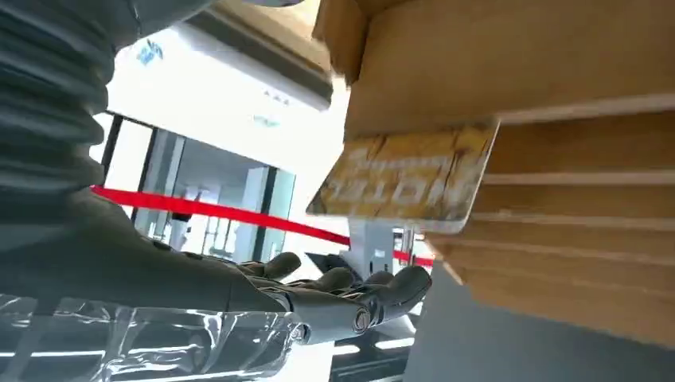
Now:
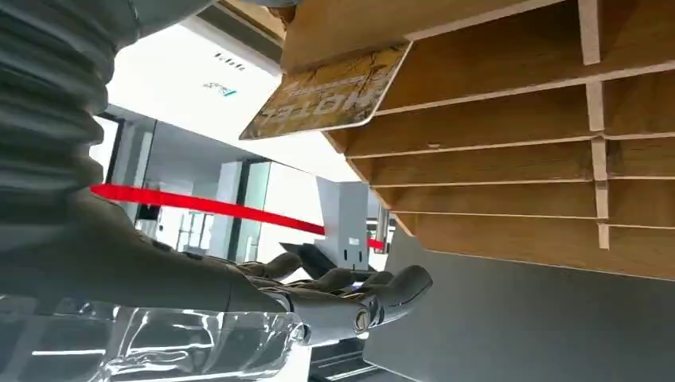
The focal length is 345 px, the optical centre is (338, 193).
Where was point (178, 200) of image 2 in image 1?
[207, 209]
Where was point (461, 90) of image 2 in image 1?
[548, 169]
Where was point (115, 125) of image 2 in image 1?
[149, 131]
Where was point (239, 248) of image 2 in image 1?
[264, 253]
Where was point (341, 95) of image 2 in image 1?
[423, 182]
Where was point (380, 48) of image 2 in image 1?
[462, 124]
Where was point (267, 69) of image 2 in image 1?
[314, 105]
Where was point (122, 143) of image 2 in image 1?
[155, 150]
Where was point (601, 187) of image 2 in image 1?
out of view
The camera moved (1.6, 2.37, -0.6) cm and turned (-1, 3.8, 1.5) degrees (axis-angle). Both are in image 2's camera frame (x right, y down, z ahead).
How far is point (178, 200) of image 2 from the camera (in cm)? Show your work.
In image 1: (207, 209)
Lens distortion: small
Corrected for the turn = (207, 209) rotated by (1, -3.8, -1.5) degrees = (181, 207)
Disparity in y = 207 − 200 = 7 px, too small to triangulate
Depth ≈ 117.3 cm
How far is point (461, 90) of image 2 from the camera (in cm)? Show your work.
In image 1: (548, 169)
Lens distortion: small
Corrected for the turn = (548, 169) rotated by (1, -3.8, -1.5) degrees = (517, 159)
Disparity in y = 159 − 90 = 69 px
Pixels from centre = 159 − 193 = -34 px
Depth = (focal length × move down − pixels from centre × move ahead) ÷ disparity = (345 × 2.37 − (-34) × (-0.6)) ÷ 69 = (817.65 − 20.4) ÷ 69 = 797.25 ÷ 69 = 11.6 cm
